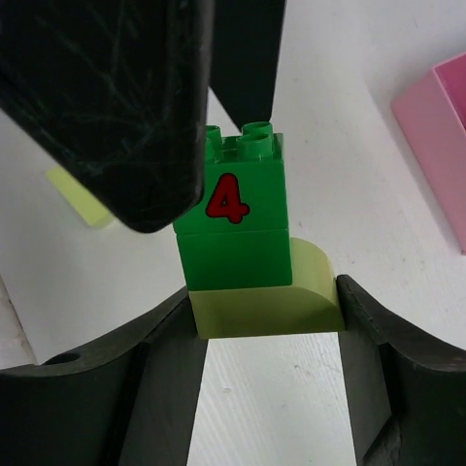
Tip to tip, the green brick at [243, 259] measures about 0.03 m.
The distance from the camera to the light green curved lego at [303, 306] is 0.12 m.
The distance from the camera to the green brick at [243, 259] is 0.11 m.
